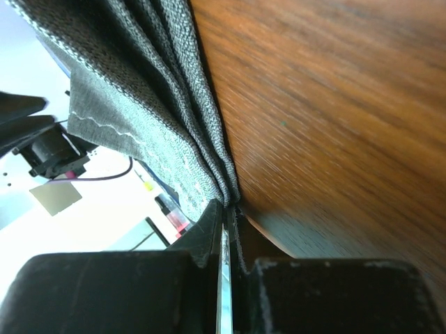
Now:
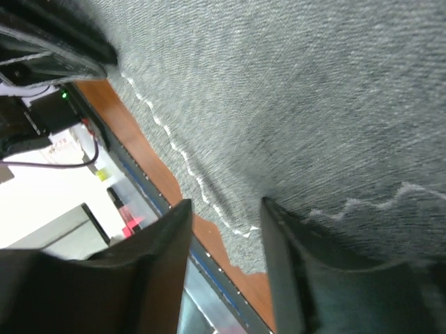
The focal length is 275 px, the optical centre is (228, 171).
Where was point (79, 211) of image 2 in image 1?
[146, 225]
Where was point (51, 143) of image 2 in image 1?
[89, 160]
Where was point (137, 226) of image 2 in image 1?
[184, 230]
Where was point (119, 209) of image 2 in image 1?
[167, 215]
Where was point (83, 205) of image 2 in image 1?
[147, 219]
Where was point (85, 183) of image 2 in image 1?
[146, 198]
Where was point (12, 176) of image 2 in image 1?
[80, 197]
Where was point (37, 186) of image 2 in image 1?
[107, 205]
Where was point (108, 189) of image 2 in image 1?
[155, 198]
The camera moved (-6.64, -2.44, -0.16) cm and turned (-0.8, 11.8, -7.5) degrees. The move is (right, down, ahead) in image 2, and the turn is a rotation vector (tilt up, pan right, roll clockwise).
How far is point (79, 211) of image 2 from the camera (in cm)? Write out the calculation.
Same point in image 1: (146, 225)
Lens distortion: small
With the camera's turn undone = (146, 225) rotated by (0.8, -11.8, 7.5) degrees = (73, 210)
Shift in x = 73 − 79 = -6 px, too small to triangulate
Depth ≈ 251.9 cm
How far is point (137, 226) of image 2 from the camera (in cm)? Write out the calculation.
Same point in image 1: (184, 230)
Lens distortion: small
With the camera's turn undone = (184, 230) rotated by (0.8, -11.8, 7.5) degrees = (116, 219)
Shift in x = 116 − 137 = -21 px
Pixels from centre = 116 − 228 = -112 px
Depth = (focal length × move right − pixels from centre × move ahead) / shift = (275 × (-6.64) − (-112) × (-0.16)) / (-21) = (-1826 − 17.92) / (-21) = -1843.92 / (-21) = 87.8 cm
